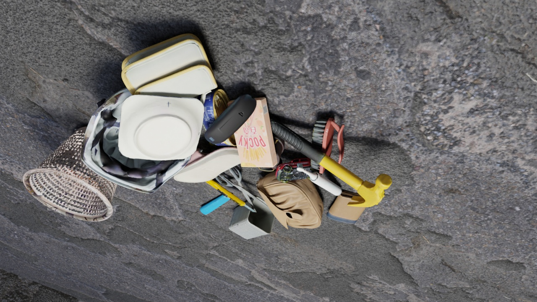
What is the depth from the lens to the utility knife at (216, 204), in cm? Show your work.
Opposite edges: (201, 212), (227, 196)
Real size parallel to the image plane ≈ 9.5 cm
Size in pixels = sqrt((227 - 201)^2 + (212 - 196)^2) = 31 px
Focal length ≈ 380 px
Depth = focal length * real size / size in pixels = 380 * 9.5 / 31 = 116.5 cm
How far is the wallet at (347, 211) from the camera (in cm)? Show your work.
Opposite edges: (356, 193), (339, 221)
Real size parallel to the image plane ≈ 9.1 cm
Size in pixels = sqrt((356 - 339)^2 + (221 - 193)^2) = 33 px
Depth = focal length * real size / size in pixels = 380 * 9.1 / 33 = 104.8 cm
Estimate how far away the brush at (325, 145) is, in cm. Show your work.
Opposite edges: (324, 120), (322, 173)
Real size parallel to the image plane ≈ 11.9 cm
Size in pixels = sqrt((324 - 322)^2 + (173 - 120)^2) = 53 px
Depth = focal length * real size / size in pixels = 380 * 11.9 / 53 = 85.3 cm
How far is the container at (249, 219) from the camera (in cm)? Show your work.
Opposite edges: (231, 218), (274, 218)
Real size parallel to the image plane ≈ 13.0 cm
Size in pixels = 274 - 231 = 43 px
Depth = focal length * real size / size in pixels = 380 * 13.0 / 43 = 114.9 cm
